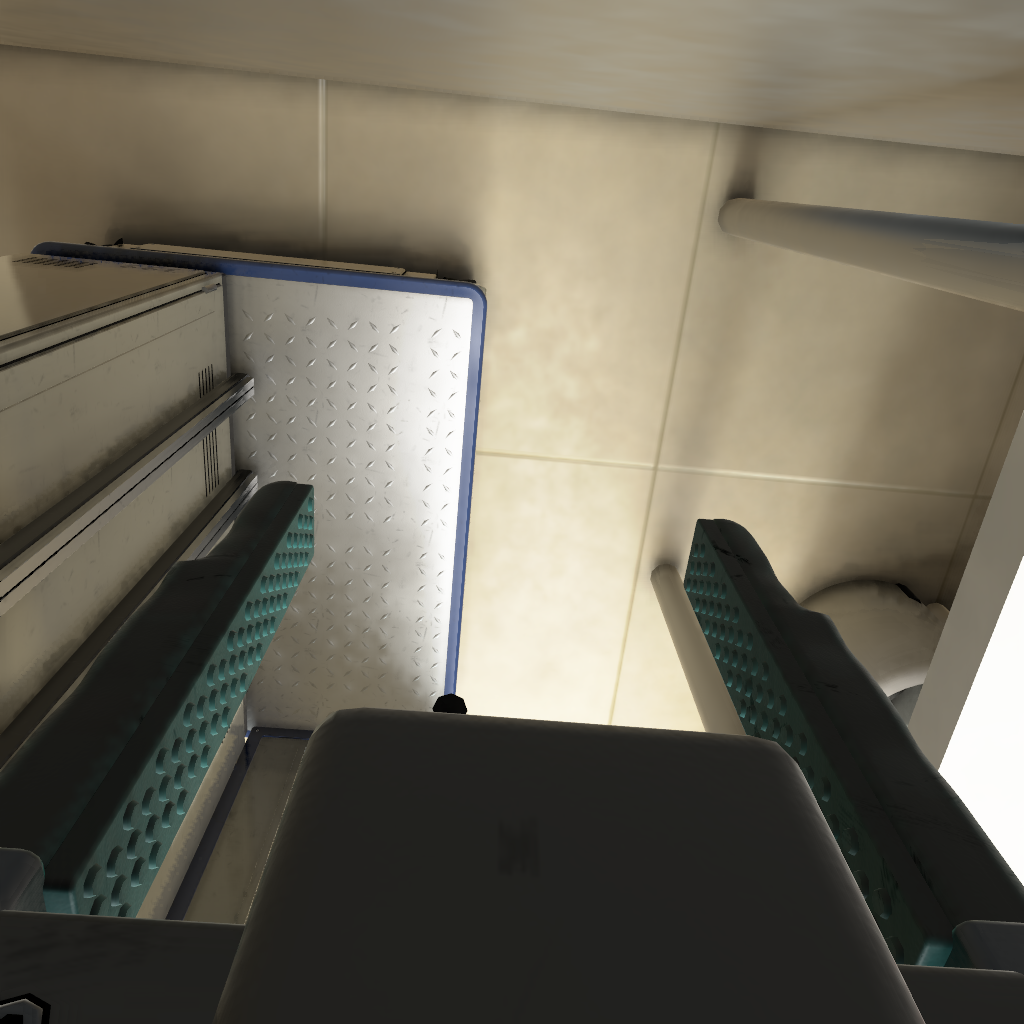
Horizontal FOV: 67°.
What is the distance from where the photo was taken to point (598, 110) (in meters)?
1.09

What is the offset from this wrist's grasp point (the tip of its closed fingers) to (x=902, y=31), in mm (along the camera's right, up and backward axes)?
(225, 280, -278)

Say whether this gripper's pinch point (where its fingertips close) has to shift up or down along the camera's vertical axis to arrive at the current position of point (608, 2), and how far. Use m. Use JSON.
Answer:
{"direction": "up", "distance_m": 0.300}

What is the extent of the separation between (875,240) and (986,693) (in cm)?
39.8

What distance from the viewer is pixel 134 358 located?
75.2 cm

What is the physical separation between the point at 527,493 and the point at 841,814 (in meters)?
1.22

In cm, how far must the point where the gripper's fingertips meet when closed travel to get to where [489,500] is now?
115.3

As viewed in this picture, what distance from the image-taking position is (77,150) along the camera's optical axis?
43.41 inches

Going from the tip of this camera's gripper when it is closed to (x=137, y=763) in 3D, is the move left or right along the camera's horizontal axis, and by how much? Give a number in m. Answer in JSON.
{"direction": "left", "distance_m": 0.040}

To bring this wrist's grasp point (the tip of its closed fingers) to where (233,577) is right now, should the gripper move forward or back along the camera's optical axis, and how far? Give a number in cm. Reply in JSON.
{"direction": "back", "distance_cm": 4.4}

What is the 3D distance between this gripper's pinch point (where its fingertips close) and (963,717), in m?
0.41

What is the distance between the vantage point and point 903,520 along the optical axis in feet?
4.41

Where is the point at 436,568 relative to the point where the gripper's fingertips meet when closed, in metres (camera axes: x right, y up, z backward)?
(-0.114, -0.081, -1.022)

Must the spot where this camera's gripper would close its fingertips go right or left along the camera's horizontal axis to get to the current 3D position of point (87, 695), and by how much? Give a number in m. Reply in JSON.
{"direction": "left", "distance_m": 0.050}

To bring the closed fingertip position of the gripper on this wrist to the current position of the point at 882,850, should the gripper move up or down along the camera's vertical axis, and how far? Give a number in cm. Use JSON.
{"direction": "down", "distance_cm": 3.2}

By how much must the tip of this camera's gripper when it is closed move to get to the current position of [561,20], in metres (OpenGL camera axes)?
(0.034, 0.330, -0.346)

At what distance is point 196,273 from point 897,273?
0.77 meters

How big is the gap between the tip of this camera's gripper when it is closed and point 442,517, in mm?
994

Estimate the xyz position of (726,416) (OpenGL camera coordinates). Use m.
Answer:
(0.349, 0.155, -1.267)

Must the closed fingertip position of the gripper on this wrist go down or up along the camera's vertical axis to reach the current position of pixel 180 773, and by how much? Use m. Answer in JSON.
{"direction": "down", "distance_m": 0.027}
